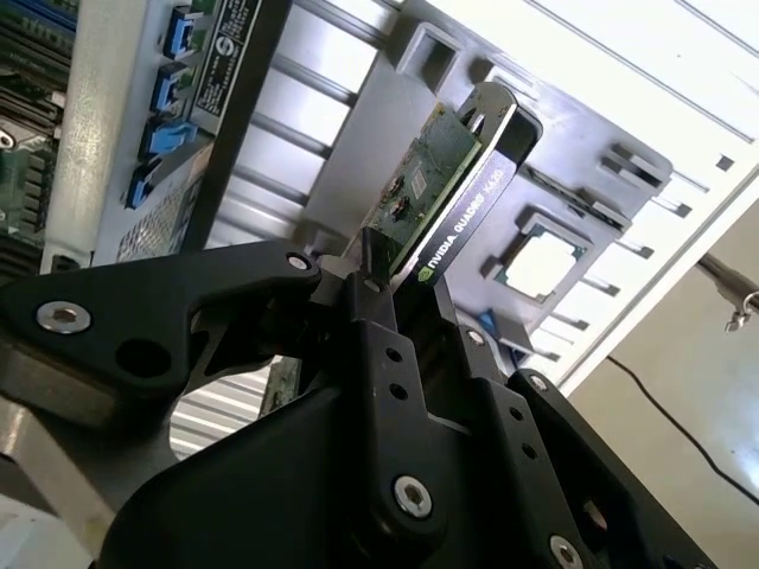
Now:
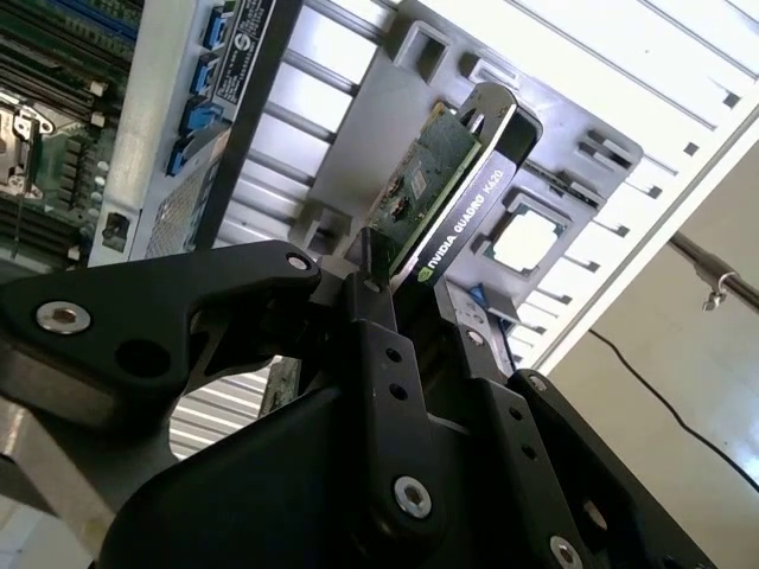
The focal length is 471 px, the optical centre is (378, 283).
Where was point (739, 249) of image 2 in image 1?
[749, 255]
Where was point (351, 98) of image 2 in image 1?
[349, 109]
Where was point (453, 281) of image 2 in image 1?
[461, 307]
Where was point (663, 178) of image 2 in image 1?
[693, 195]
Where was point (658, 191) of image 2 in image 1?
[687, 209]
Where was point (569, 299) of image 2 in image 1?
[586, 324]
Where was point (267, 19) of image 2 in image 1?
[252, 21]
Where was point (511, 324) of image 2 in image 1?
[524, 355]
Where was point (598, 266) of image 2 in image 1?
[618, 289]
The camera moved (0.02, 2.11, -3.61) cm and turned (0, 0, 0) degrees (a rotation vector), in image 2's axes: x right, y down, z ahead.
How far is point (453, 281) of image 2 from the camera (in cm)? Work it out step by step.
Same point in image 1: (461, 307)
Lens distortion: small
Without the rotation = (461, 307) rotated by (0, 0, 0) degrees = (461, 307)
Parallax in y = 307 - 281 = 26 px
Pixels from centre = 307 - 283 = 24 px
Depth = (focal length * move down - pixels from centre * move ahead) / parallax = (471 * 2.11 - 24 * (-3.61)) / 26 = (993.81 - (-86.64)) / 26 = 1080.45 / 26 = 41.6 cm
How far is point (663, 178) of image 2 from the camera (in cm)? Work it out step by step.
Same point in image 1: (693, 195)
Lens distortion: small
Without the rotation = (693, 195) rotated by (0, 0, 0) degrees = (693, 195)
Parallax in x = 693 - 663 = 30 px
Pixels from centre = 693 - 378 = 315 px
Depth = (focal length * move right - pixels from centre * move ahead) / parallax = (471 * 0.02 - 315 * (-3.61)) / 30 = (9.42 - (-1137.15)) / 30 = 1146.57 / 30 = 38.2 cm
